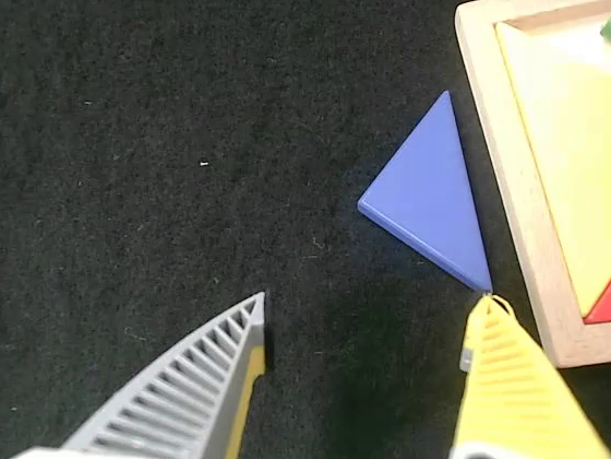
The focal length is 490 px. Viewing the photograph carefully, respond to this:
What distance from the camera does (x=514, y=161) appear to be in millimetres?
150

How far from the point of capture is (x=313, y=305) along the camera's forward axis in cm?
15.1

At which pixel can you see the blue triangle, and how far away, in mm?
(429, 195), 152 mm

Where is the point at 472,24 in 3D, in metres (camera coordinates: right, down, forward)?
(0.055, -0.067, 0.165)

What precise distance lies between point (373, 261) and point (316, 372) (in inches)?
1.46

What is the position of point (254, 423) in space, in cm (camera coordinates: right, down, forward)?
(-1.5, 5.6, 14.4)

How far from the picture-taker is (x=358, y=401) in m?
0.142

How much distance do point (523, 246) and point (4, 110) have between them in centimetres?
18.9

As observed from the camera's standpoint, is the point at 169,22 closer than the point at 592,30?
No

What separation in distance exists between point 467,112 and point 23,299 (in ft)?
0.522

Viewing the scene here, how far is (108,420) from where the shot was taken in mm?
87

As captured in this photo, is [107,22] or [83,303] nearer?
[83,303]

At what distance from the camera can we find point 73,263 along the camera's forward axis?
0.544 feet

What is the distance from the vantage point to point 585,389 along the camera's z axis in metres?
0.136

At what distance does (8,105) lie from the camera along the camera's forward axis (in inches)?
7.40

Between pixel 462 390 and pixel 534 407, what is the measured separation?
0.047m

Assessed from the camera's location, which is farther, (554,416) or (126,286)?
(126,286)

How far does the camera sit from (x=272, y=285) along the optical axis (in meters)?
0.155
